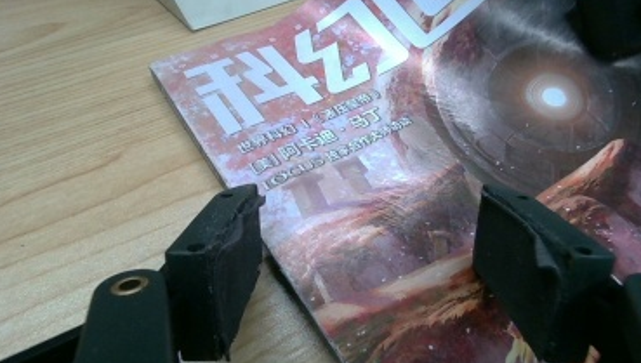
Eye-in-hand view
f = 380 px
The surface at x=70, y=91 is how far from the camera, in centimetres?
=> 15.1
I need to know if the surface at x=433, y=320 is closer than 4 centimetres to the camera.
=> No.
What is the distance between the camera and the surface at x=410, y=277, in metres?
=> 0.103
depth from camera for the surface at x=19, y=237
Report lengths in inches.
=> 4.4
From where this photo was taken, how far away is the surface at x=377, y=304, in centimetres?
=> 9.8
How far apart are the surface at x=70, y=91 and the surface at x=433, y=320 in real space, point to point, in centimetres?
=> 15.6
